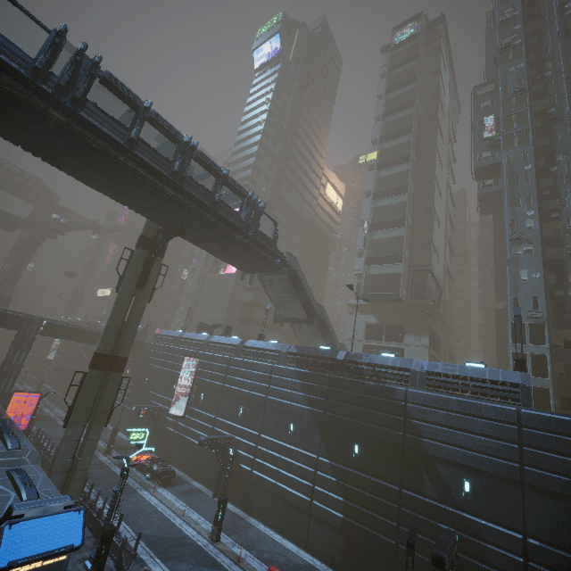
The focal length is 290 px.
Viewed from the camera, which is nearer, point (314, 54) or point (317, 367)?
point (317, 367)

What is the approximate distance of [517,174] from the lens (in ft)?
110

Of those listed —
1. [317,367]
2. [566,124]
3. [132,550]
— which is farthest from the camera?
[566,124]

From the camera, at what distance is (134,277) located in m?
21.3

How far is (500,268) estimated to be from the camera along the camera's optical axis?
149ft

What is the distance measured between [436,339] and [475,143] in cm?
2818

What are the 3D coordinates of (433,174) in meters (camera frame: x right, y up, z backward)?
(23.77, 17.88, -45.97)

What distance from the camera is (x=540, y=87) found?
37.1m

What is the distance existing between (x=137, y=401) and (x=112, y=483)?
14.8m

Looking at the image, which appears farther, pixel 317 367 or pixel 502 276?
pixel 502 276

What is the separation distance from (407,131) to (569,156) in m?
23.3

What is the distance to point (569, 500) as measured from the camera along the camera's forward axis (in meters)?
13.9

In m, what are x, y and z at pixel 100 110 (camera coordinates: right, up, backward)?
(-9.60, 9.10, -14.81)

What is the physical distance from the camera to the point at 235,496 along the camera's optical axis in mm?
24578

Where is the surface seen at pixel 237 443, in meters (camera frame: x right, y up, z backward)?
(-4.37, -14.49, -26.12)

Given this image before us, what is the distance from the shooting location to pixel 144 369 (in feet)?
131

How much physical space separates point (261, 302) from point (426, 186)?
3362 cm

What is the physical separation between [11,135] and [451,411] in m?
29.4

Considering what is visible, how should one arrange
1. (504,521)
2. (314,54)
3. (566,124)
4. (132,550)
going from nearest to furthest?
(504,521), (132,550), (566,124), (314,54)

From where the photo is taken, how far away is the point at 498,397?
55.8 feet

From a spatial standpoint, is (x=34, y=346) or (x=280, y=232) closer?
(x=280, y=232)

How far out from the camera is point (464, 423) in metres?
17.1

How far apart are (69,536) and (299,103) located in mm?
77198
